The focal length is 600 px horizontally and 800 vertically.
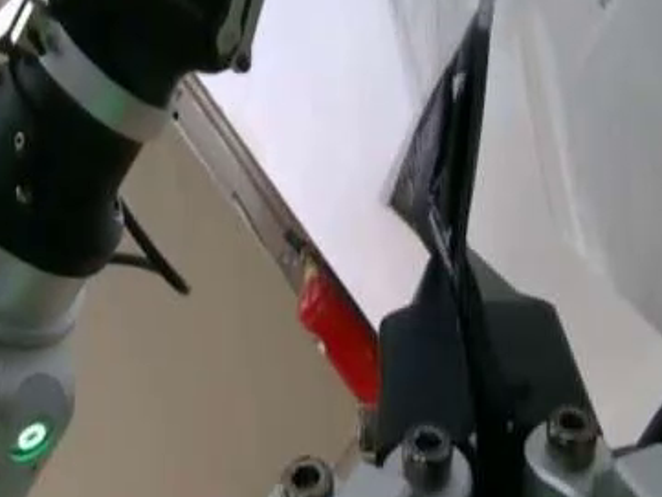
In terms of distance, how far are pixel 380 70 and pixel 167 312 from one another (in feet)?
5.365

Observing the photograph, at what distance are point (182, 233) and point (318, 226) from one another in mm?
1400

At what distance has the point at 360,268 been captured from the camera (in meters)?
0.888

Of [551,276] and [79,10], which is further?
[551,276]

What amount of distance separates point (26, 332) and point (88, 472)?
6.192 feet

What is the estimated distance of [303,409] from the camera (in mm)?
2171

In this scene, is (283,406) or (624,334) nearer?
(624,334)

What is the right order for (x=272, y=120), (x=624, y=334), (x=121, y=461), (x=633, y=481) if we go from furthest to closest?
(x=121, y=461), (x=272, y=120), (x=624, y=334), (x=633, y=481)

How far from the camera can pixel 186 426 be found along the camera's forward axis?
206.3 centimetres

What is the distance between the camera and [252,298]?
222.7 cm

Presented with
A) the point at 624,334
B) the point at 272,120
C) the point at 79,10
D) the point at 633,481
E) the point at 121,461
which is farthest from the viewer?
the point at 121,461

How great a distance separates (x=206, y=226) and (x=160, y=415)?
1.750 feet

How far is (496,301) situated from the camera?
11.8 centimetres

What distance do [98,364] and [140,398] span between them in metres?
0.161

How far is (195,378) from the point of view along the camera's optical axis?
82.99 inches

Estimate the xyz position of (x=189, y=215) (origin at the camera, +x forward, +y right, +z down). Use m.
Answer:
(2.243, -0.511, -0.087)

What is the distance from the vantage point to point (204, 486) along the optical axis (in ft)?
6.674

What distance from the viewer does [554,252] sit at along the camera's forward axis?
57.0cm

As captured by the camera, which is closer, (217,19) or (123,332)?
(217,19)

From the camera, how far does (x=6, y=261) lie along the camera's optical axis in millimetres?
254

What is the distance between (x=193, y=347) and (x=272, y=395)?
0.991 ft

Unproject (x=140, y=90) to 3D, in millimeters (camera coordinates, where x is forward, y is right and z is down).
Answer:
(246, -75, -47)

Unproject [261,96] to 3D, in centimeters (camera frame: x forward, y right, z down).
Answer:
(86.9, -9.7, -16.1)
